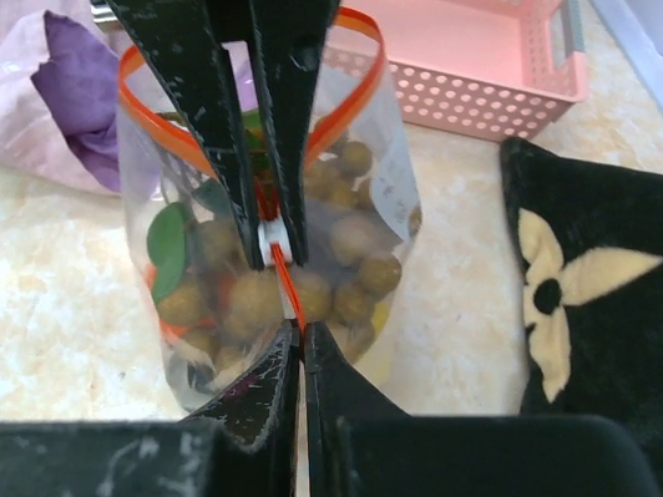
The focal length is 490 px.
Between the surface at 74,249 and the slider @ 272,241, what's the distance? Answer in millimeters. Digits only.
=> 297
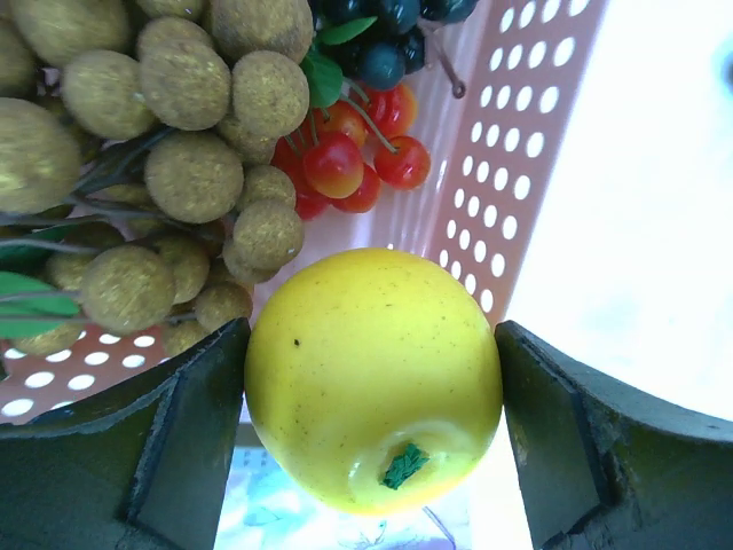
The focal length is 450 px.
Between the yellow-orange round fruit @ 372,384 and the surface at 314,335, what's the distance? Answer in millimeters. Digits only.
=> 19
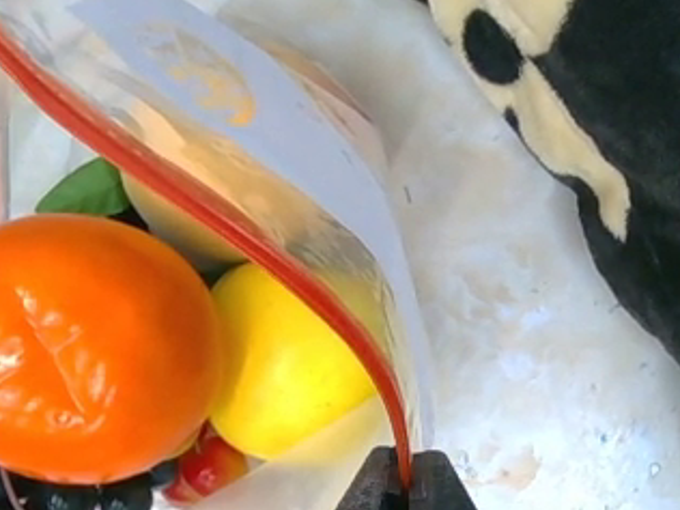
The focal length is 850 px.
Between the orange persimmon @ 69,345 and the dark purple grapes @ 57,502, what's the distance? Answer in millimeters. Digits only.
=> 79
